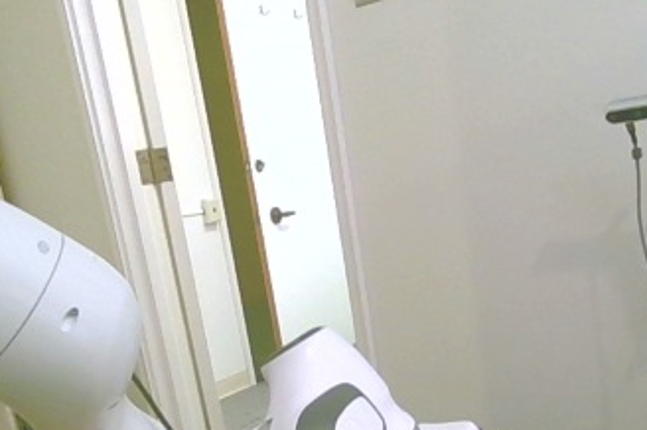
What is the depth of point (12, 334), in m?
0.451
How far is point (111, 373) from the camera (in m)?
0.489
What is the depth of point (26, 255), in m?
0.448
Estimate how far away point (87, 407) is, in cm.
49.5
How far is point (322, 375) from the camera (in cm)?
65.0
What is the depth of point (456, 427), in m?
0.706
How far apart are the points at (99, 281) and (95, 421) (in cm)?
10.0
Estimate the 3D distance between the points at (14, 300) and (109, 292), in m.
0.058
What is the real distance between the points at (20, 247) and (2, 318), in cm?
4.2
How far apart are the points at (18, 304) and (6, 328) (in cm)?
1.5
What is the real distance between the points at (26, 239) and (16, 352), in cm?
6.6
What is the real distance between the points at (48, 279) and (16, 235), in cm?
3.0
